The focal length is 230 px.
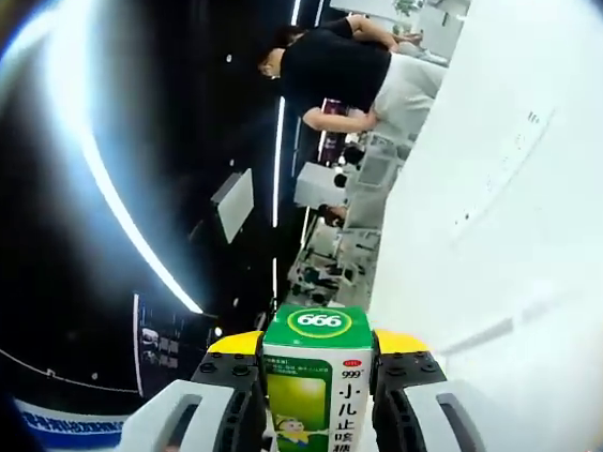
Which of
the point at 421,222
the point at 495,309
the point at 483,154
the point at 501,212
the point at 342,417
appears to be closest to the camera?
the point at 342,417

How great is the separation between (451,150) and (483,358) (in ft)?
0.909

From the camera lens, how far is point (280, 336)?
3.56 inches

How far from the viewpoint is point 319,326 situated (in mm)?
98

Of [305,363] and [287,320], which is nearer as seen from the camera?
[305,363]

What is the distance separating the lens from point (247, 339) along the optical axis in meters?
0.095

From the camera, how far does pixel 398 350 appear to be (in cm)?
7.7

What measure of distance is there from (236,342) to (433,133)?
463mm

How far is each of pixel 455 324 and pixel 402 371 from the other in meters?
0.133

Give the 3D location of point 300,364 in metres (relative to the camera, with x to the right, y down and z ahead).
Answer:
(-0.001, 0.058, 0.082)

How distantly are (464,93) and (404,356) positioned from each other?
0.365 meters

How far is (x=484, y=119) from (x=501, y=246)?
0.160 metres

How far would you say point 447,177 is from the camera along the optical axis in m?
0.262

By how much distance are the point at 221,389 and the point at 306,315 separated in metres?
0.060

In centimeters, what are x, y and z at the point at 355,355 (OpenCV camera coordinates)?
(2.1, 5.2, 7.9)

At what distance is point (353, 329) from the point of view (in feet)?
0.307

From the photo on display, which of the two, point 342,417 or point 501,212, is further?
point 501,212

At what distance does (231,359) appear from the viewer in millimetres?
77

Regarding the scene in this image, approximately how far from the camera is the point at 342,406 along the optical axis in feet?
0.257

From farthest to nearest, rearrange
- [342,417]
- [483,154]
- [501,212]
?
1. [483,154]
2. [501,212]
3. [342,417]

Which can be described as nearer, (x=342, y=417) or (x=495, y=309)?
(x=342, y=417)

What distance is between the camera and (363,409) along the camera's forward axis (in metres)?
0.078

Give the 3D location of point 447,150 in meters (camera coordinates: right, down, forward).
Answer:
(0.218, -0.117, 0.279)
